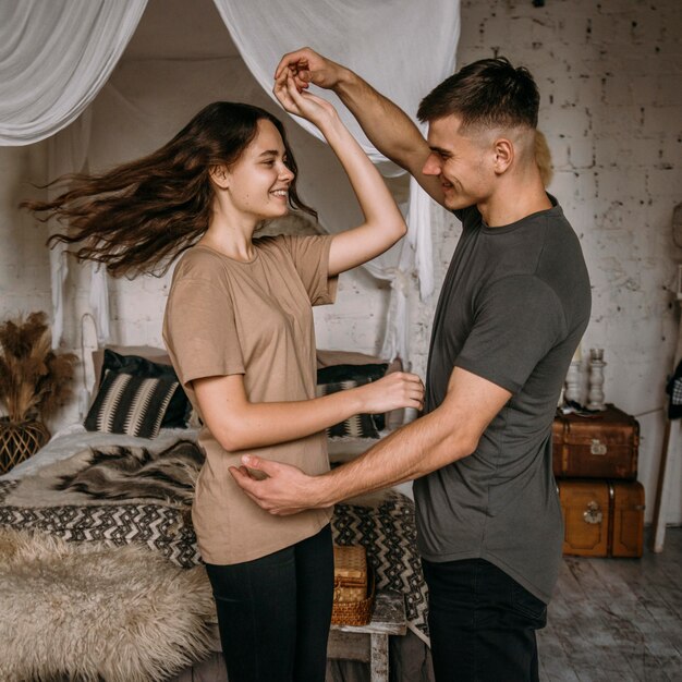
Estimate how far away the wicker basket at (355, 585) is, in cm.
240.4
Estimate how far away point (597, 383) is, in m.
4.301
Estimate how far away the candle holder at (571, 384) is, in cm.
429.7
